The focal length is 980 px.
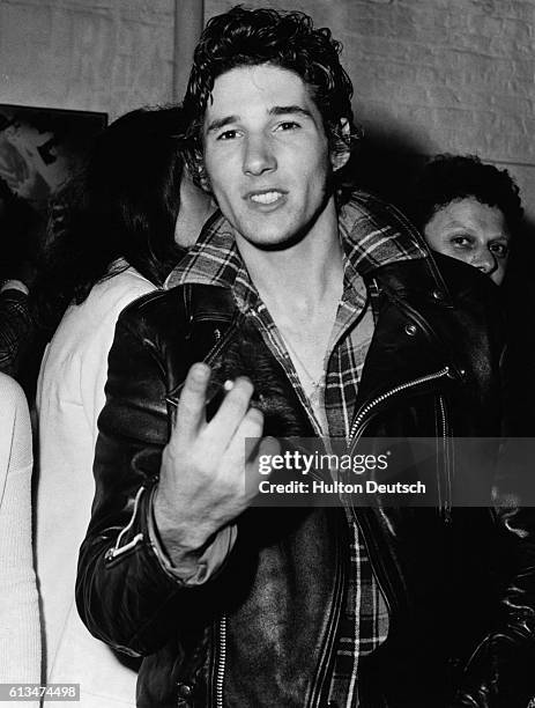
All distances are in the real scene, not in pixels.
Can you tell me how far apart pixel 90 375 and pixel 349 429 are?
45 centimetres

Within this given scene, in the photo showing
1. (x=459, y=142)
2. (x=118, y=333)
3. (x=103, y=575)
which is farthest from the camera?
(x=459, y=142)

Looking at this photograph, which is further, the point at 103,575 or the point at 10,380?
the point at 10,380

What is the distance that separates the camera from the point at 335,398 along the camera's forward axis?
54.8 inches

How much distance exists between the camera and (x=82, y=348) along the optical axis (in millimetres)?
1590

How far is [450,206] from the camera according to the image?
8.54 ft

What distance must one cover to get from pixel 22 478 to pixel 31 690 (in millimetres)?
297

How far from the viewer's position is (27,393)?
220cm

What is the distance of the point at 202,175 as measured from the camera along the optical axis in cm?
167

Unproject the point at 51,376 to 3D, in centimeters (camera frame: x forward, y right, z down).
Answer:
(165, -36, 4)

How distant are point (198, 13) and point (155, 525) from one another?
8.35ft

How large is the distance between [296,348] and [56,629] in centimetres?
59

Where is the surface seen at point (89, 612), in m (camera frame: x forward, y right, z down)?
(1.20, -0.22, 0.32)

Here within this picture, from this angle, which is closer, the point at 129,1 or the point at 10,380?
the point at 10,380

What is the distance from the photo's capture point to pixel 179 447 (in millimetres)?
979

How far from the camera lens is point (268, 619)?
1255 millimetres

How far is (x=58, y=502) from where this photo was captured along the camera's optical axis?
158 cm

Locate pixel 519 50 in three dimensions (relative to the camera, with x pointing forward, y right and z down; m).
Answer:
(3.78, 0.97, -1.17)

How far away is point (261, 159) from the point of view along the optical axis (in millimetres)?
1410

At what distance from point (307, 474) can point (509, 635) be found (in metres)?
0.36

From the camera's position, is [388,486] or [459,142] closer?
[388,486]

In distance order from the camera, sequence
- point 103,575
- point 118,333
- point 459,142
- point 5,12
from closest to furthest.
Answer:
point 103,575 < point 118,333 < point 5,12 < point 459,142

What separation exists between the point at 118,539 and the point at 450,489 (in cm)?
48
